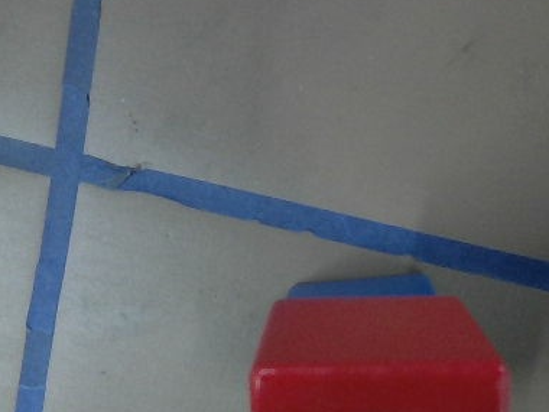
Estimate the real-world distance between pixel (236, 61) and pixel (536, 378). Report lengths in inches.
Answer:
That's roughly 6 in.
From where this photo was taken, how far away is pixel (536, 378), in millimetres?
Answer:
Its depth is about 225 mm.
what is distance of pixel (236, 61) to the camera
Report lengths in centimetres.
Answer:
Around 23 cm.
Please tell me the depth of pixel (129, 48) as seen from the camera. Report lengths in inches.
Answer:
It's roughly 9 in from the lens.
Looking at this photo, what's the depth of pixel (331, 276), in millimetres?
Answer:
That's 231 mm.
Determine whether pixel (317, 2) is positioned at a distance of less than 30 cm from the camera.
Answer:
Yes.
